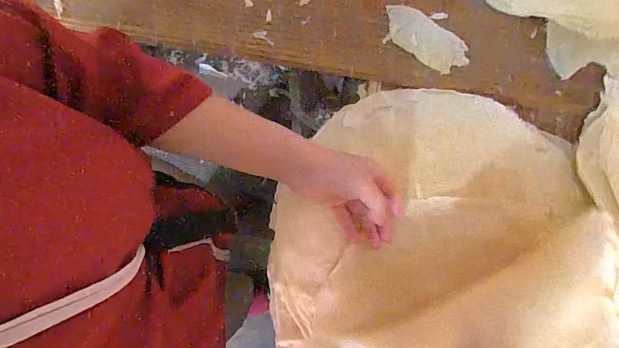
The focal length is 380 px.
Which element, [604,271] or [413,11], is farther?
[413,11]

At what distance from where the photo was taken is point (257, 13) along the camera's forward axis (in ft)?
1.588

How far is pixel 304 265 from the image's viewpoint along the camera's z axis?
0.439 meters

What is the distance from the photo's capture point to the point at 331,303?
1.402 ft

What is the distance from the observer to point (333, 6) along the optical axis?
0.484 m

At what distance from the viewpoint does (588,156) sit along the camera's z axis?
0.454 meters

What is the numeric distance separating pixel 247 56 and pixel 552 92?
381 millimetres

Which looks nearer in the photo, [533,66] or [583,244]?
[583,244]

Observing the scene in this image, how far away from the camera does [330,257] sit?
43.6 cm

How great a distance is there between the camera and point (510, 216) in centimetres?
44.0

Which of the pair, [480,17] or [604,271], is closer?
[604,271]

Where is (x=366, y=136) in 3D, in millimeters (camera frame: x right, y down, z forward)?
(67, -44, 451)

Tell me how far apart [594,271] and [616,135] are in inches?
6.34

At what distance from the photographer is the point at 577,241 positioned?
428mm

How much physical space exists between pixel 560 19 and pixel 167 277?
52.7 cm

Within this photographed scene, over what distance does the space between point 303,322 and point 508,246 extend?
0.796 ft

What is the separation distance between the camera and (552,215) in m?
0.439

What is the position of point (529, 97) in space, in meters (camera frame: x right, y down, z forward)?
(0.276, -0.097, 0.487)

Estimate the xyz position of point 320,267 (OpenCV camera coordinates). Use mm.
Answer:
(13, 106, 437)

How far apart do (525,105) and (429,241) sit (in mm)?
219

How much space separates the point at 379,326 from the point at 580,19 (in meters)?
0.428
